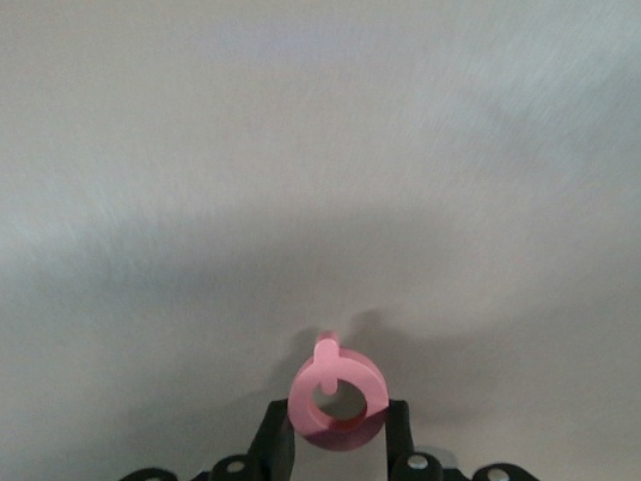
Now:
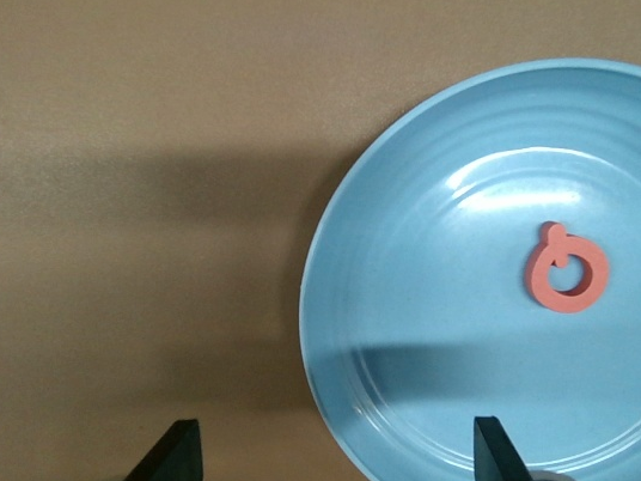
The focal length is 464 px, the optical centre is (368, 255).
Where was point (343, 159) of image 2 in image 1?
out of view
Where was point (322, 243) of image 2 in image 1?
out of view
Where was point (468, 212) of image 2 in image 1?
out of view
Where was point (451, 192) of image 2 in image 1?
out of view
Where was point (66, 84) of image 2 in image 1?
out of view
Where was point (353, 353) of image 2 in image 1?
out of view
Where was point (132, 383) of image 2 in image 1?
out of view
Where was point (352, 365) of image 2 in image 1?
out of view
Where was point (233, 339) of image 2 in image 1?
out of view
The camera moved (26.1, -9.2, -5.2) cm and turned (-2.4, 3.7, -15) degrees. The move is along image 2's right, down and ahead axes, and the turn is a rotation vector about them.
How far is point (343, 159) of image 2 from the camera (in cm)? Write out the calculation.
Match in image 1: out of view, so can't triangulate
Depth ≈ 19.4 cm
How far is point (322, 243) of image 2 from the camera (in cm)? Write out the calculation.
Match in image 1: out of view, so can't triangulate
Depth ≈ 17.5 cm
